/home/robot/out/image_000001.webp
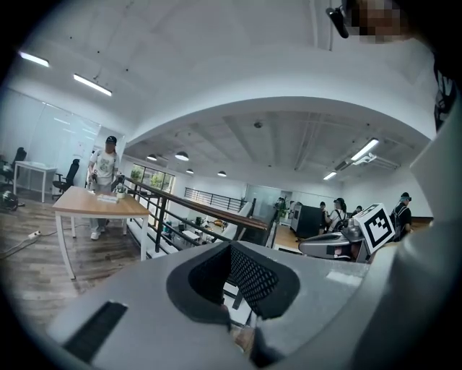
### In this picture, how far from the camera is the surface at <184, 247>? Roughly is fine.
5.6 metres

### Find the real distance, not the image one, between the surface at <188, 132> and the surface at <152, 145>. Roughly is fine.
3.0 metres

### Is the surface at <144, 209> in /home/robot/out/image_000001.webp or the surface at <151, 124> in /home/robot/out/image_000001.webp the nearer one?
The surface at <144, 209> in /home/robot/out/image_000001.webp

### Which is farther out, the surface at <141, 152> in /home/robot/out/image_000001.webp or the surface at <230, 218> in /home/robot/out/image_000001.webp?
The surface at <141, 152> in /home/robot/out/image_000001.webp

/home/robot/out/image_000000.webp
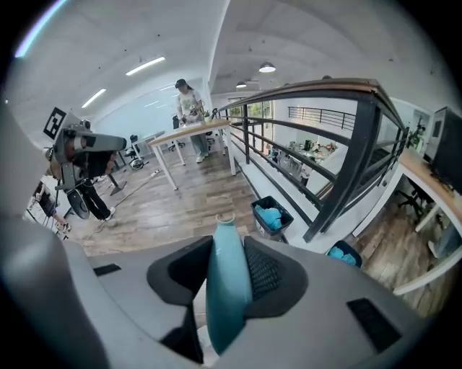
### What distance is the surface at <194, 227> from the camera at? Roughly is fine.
1.0 metres

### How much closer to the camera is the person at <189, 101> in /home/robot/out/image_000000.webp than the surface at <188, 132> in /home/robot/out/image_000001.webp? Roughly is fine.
2.7 metres

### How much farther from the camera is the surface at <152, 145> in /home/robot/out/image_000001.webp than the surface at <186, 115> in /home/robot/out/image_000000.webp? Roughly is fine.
3.7 metres

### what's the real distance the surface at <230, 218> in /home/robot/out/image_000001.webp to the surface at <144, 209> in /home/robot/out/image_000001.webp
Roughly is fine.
1.1 metres

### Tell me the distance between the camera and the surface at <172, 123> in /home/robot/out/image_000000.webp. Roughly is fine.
3.7 metres

